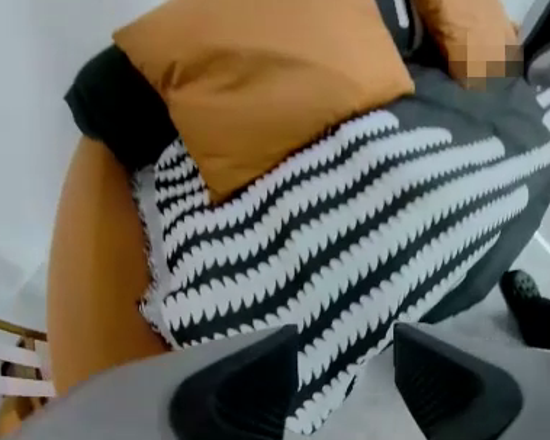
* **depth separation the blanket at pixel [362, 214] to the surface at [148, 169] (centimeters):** 20
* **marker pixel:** Not found
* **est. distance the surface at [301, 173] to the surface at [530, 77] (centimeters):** 96
